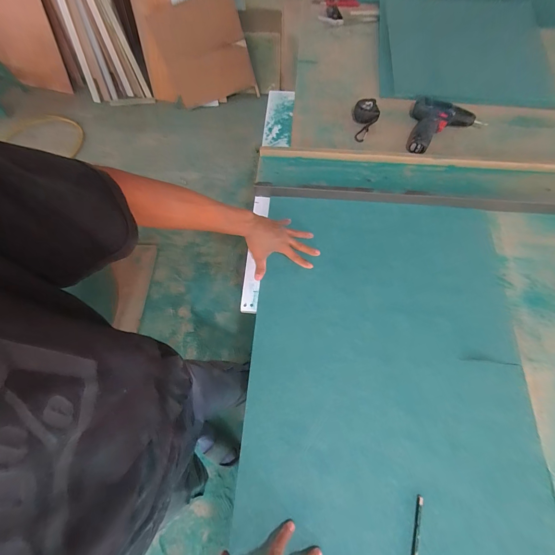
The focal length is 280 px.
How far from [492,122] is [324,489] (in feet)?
3.290

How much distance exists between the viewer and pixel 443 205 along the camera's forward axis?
68.7cm

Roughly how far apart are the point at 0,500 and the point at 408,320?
0.619 meters

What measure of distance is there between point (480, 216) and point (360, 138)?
37.7 cm

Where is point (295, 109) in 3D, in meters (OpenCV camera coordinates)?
(0.053, -0.510, 0.841)

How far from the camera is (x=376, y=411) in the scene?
20.96 inches

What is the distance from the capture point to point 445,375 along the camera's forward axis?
0.548m

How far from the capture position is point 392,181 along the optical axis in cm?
71.3

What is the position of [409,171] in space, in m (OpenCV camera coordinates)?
(0.344, -0.276, 0.722)

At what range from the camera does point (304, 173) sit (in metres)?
0.730

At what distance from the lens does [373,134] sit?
2.625 ft

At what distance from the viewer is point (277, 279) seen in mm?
636

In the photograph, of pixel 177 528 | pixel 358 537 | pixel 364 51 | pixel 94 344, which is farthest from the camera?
pixel 177 528

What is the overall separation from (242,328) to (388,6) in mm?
1403

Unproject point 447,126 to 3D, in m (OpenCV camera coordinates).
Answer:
(0.475, -0.423, 0.774)

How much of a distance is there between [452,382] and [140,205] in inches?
24.94

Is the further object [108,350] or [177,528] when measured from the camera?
[177,528]

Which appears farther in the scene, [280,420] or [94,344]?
[280,420]

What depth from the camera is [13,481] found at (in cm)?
20.4

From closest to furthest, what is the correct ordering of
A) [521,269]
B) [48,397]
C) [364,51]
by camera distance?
1. [48,397]
2. [521,269]
3. [364,51]

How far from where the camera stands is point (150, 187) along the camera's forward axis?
0.396m

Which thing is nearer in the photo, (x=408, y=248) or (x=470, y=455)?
(x=470, y=455)

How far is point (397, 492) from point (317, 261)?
0.459 m
